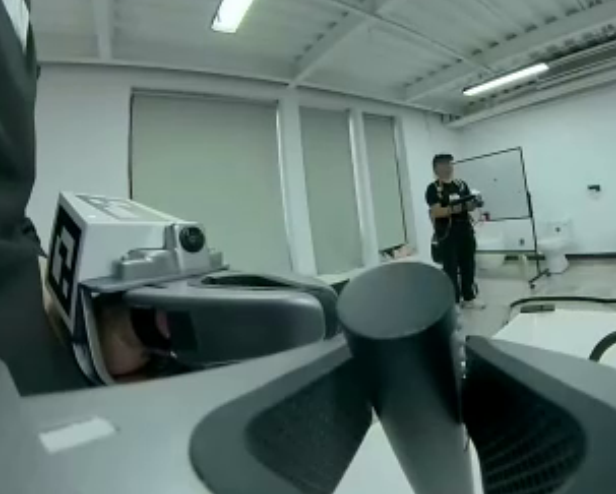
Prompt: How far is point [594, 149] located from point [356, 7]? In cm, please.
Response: roughly 379.8 cm

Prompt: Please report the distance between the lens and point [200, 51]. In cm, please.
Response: I'd say 286.5 cm.

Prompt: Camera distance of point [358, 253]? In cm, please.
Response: 432.6 cm from the camera.

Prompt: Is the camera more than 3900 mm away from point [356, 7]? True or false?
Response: False.

